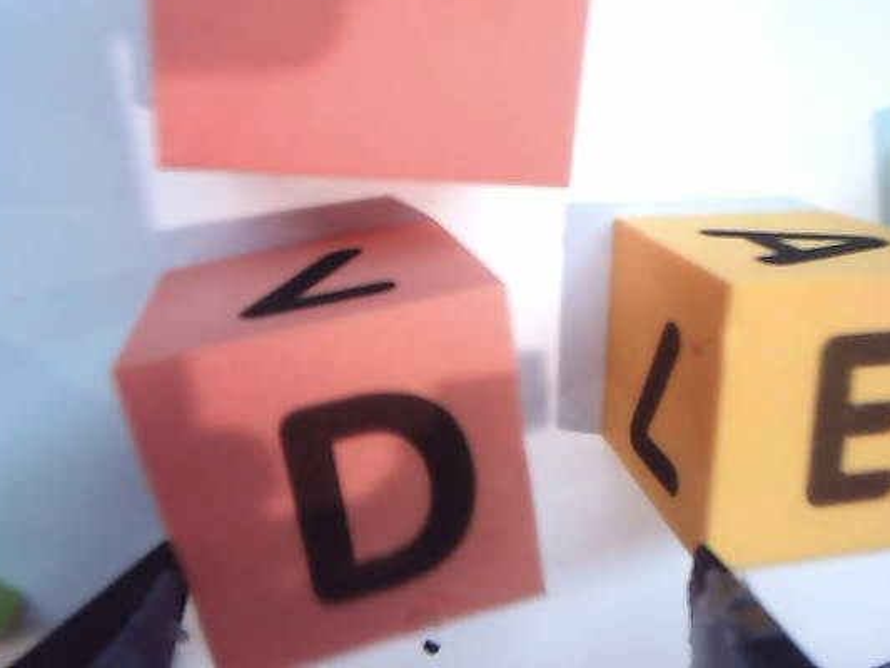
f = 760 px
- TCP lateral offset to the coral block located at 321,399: 16 mm to the left
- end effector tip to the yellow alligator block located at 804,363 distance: 63 mm
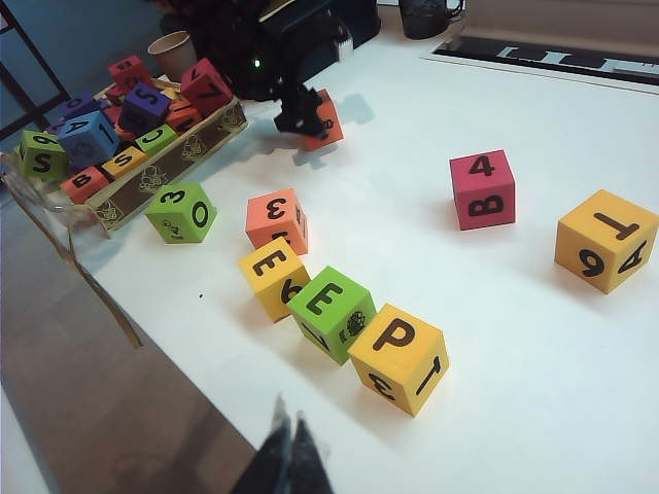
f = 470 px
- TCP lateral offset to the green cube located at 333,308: 2 mm to the right
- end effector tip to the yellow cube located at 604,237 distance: 332 mm
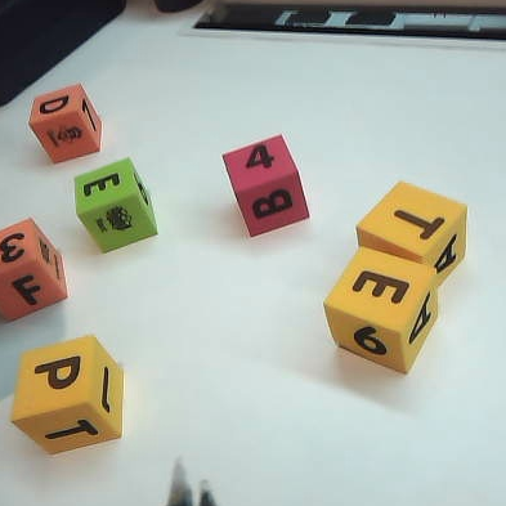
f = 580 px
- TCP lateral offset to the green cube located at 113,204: 106 mm to the left
